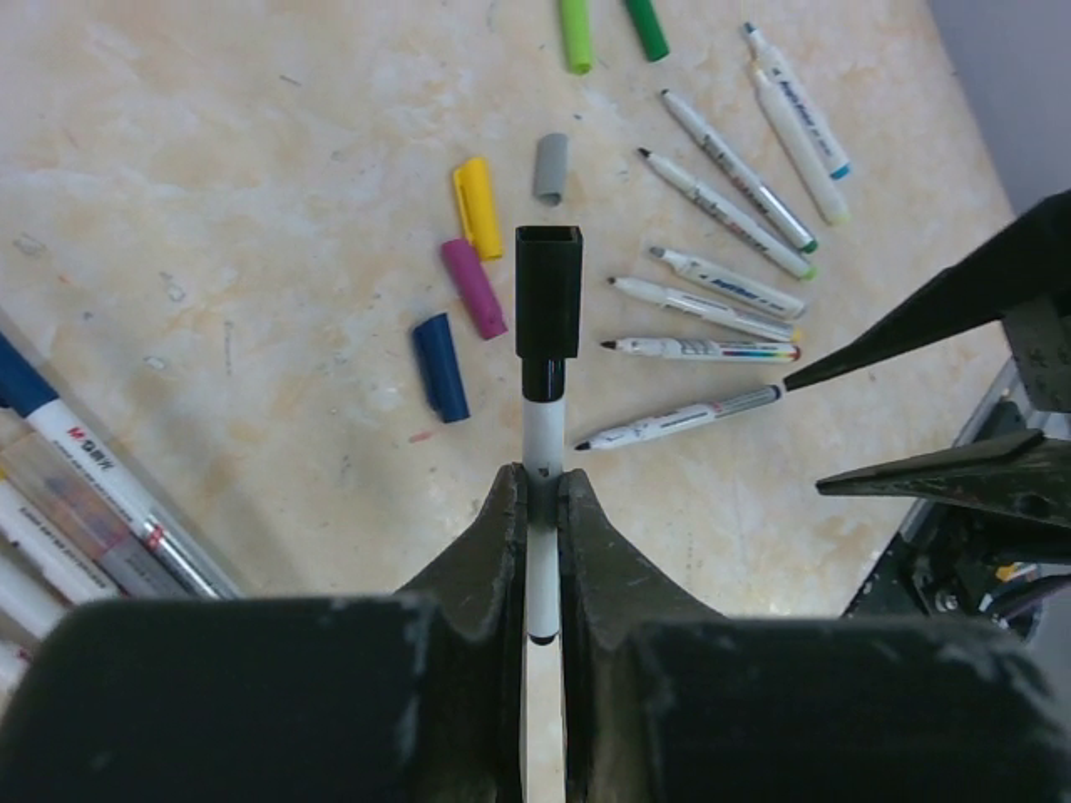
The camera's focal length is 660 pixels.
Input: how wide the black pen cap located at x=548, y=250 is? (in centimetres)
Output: 1.2
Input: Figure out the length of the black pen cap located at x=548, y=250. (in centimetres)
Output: 2.5
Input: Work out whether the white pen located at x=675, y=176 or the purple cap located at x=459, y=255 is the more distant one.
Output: white pen
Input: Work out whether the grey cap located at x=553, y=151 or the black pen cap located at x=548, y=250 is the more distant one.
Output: grey cap
